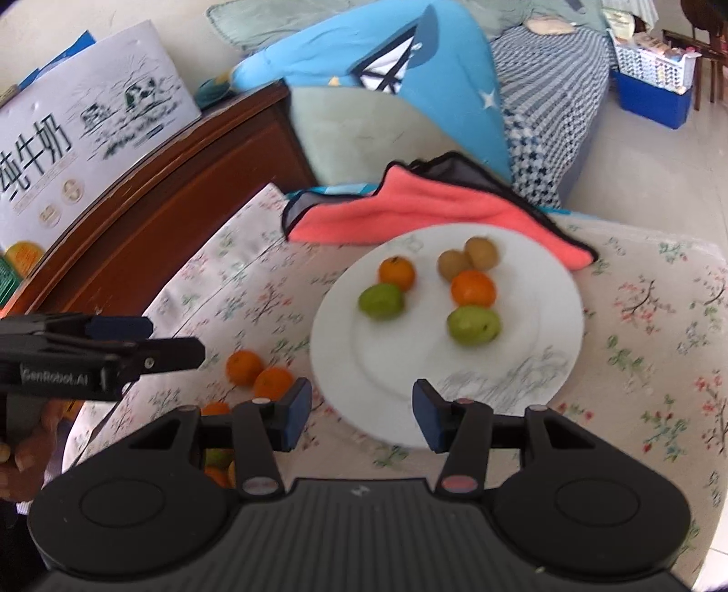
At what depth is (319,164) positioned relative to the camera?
50.5 cm

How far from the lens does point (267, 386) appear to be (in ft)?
0.775

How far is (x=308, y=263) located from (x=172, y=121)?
30.3 centimetres

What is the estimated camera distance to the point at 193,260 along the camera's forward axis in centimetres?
39.6

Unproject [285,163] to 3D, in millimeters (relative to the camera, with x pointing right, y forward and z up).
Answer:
(-113, 485, 222)

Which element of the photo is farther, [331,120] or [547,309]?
[331,120]

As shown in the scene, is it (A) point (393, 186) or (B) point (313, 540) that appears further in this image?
(A) point (393, 186)

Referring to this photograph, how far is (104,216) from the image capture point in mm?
298

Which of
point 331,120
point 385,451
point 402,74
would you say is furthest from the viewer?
point 331,120

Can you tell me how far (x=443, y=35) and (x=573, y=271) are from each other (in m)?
0.250

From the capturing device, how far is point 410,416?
19.9cm

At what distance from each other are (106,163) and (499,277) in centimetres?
46.4

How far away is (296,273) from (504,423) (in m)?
0.304

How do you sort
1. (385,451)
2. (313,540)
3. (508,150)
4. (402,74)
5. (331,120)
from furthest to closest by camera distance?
(331,120), (508,150), (402,74), (385,451), (313,540)

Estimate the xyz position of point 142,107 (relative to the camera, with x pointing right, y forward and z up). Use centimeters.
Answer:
(-29.5, 33.3, 27.2)

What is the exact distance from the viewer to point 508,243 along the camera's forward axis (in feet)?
0.866

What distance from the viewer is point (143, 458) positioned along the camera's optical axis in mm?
56

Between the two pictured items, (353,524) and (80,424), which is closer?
(353,524)

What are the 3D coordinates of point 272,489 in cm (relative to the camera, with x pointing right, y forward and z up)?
(-1.6, 5.5, -3.4)

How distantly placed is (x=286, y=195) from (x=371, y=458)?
40.1 centimetres

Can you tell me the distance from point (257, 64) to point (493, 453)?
0.576 meters

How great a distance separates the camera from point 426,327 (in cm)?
25.0

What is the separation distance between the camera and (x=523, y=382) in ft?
0.608
